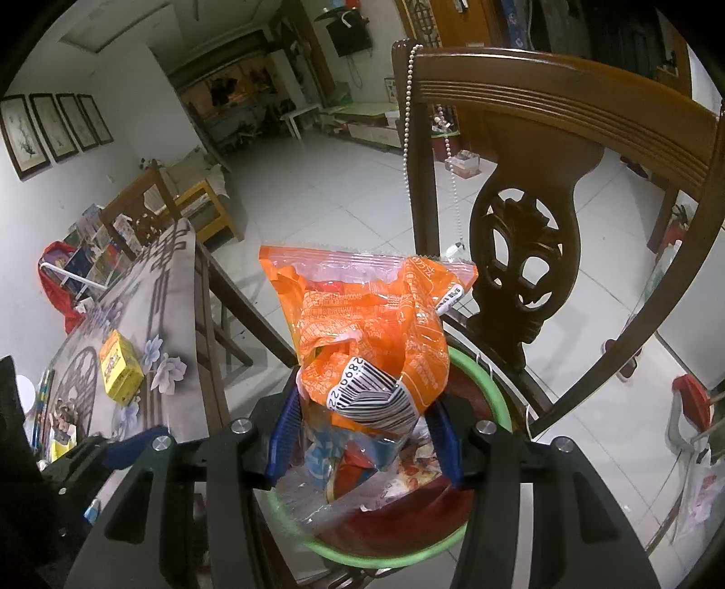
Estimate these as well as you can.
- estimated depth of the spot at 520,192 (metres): 0.272
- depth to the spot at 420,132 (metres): 0.321
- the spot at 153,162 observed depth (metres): 0.800
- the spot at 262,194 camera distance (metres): 2.500
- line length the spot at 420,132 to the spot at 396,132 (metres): 2.079
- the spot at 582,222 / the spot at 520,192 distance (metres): 1.401
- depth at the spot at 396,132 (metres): 2.003
